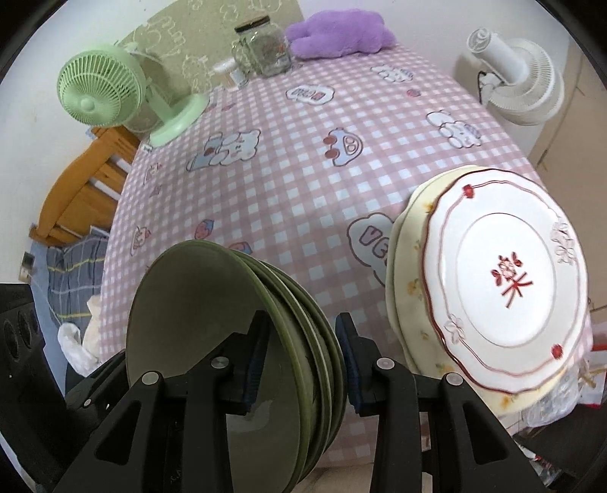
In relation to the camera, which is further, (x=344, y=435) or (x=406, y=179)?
(x=406, y=179)

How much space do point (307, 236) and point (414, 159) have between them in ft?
0.488

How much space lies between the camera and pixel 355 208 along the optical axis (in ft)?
0.724

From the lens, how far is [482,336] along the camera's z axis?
0.416 ft

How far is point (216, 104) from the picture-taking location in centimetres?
39.4

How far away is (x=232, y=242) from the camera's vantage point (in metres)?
0.249

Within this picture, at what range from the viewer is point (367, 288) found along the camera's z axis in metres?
0.192

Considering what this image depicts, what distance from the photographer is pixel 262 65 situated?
34.5 centimetres

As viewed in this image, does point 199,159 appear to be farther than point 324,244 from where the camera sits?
Yes

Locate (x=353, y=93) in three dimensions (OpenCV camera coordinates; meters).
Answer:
(0.079, -0.255, 0.285)

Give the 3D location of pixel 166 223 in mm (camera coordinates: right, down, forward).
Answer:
(-196, -52, 297)

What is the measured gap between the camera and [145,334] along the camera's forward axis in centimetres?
11.4

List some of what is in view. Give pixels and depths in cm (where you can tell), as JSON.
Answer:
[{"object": "green desk fan", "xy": [102, 94]}, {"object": "white floor fan", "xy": [519, 87]}, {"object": "glass jar", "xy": [265, 45]}, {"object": "purple plush", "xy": [338, 34]}, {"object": "cream floral plate", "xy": [409, 265], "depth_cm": 14.8}, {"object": "pink checked cloth", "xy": [303, 163], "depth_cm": 25.8}]

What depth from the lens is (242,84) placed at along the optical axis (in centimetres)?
38.3

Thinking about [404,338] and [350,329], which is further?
[404,338]

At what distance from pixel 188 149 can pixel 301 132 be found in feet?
0.718

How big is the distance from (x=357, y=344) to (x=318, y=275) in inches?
4.75

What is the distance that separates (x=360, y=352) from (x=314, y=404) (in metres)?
0.028
